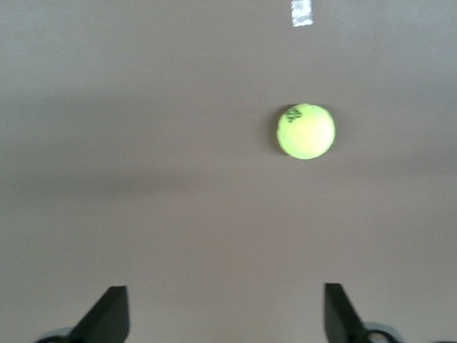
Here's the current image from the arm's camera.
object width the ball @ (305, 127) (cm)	7
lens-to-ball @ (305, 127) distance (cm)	41
